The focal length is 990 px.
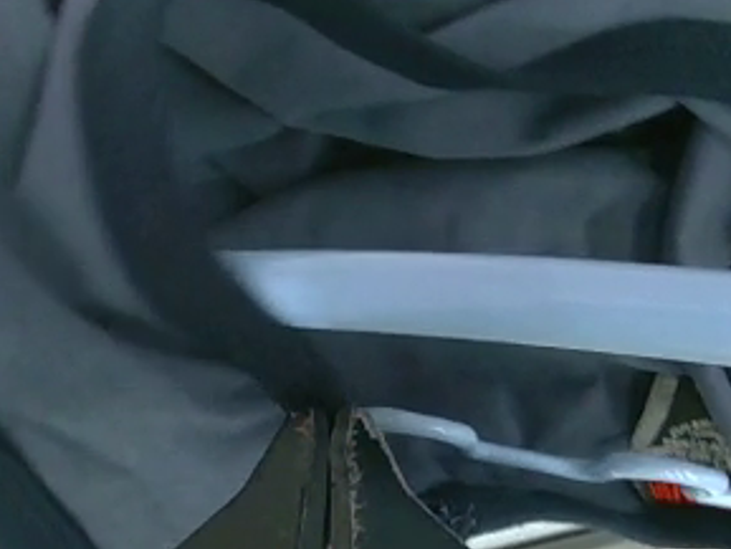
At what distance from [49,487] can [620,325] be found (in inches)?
3.92

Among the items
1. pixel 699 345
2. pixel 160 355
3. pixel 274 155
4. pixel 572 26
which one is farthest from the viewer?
pixel 274 155

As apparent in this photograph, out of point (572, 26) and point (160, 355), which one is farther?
point (572, 26)

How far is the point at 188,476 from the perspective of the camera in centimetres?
16.0

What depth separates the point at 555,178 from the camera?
237mm

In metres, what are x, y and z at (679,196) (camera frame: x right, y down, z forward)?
(0.073, -0.018, 0.234)

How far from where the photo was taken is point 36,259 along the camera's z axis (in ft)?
0.519

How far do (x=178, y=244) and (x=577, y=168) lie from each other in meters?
0.123

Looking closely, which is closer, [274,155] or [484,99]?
[484,99]

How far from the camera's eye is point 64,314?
15.7cm

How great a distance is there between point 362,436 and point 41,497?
0.069 m

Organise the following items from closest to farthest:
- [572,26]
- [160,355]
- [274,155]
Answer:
[160,355], [572,26], [274,155]

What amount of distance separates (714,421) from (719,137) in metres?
0.072

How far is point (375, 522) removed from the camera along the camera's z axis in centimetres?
9.8

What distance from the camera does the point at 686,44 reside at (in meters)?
0.212

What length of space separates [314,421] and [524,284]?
3.4 centimetres

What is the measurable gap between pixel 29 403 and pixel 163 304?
33mm

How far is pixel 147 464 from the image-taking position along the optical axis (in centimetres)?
16.1

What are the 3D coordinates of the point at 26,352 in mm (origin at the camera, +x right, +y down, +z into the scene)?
(-55, 13, 157)

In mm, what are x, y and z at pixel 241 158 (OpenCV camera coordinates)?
(-32, -30, 253)

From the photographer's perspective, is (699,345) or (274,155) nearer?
(699,345)

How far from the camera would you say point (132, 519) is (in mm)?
167

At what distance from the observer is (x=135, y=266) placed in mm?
146
